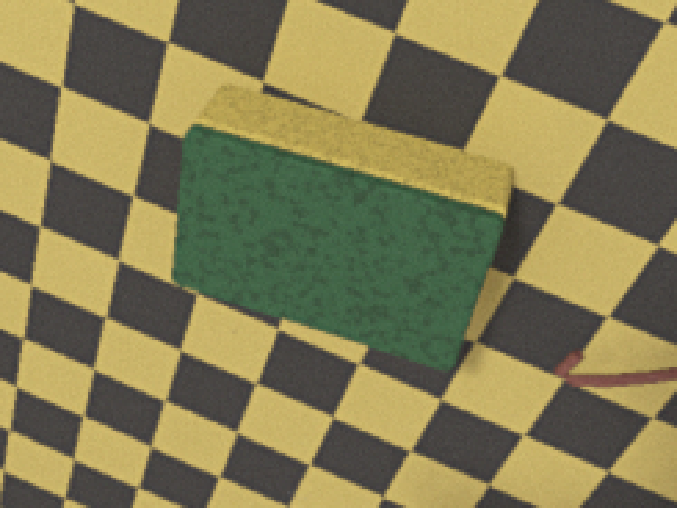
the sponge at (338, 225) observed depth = 11.4 in
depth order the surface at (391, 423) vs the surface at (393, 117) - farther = The surface at (391, 423)
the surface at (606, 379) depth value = 13.3 in
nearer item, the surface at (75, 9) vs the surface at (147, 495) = The surface at (75, 9)
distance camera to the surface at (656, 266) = 12.2 in
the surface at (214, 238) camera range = 12.0 in
